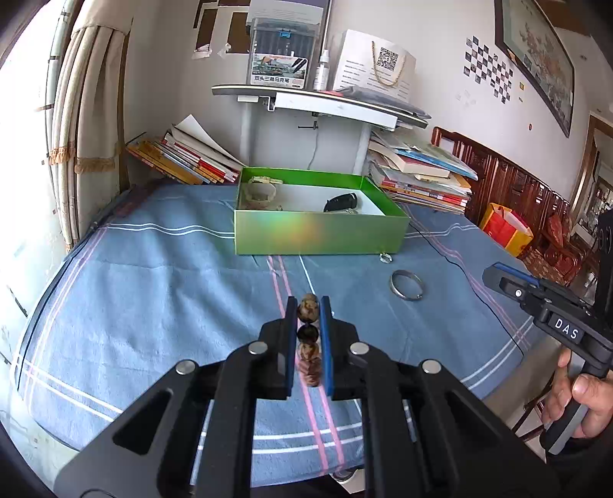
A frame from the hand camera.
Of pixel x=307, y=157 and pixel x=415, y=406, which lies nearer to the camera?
The closer one is pixel x=415, y=406.

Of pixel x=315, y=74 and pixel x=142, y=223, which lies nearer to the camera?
The closer one is pixel x=142, y=223.

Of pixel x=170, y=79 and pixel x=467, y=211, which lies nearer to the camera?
The closer one is pixel x=170, y=79.

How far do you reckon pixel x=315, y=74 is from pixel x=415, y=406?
Somewhere around 60.9cm.

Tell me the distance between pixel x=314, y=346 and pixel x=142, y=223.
Close to 40.2cm.

